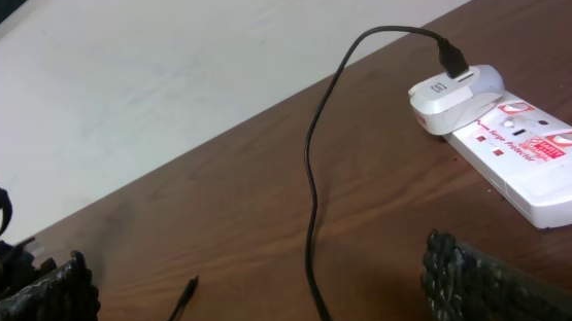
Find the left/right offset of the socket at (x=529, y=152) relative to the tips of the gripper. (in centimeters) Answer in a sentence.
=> Laterally, the socket at (x=529, y=152) lies away from the gripper tips by 19.8 centimeters to the right.
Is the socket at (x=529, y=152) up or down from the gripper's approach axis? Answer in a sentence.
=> For pointing at the socket at (x=529, y=152), the required vertical shift in the gripper frame is down.
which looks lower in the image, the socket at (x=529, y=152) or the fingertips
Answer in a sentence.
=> The fingertips are lower in the image.
